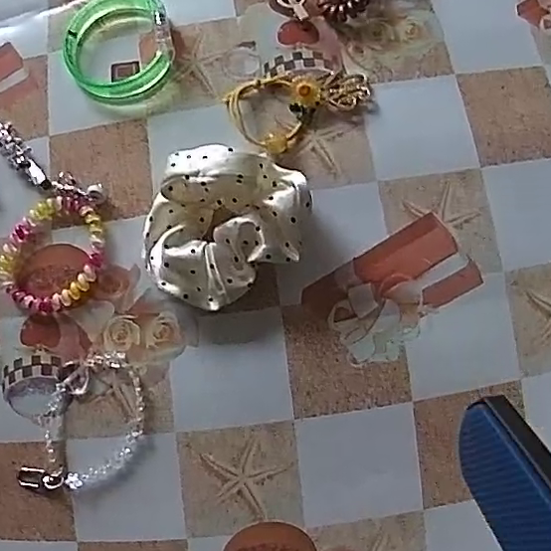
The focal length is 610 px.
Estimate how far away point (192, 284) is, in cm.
33.5
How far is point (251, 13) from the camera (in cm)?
39.2
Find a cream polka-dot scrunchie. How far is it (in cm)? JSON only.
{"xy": [228, 212], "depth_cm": 33.2}
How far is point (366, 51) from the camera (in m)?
0.37
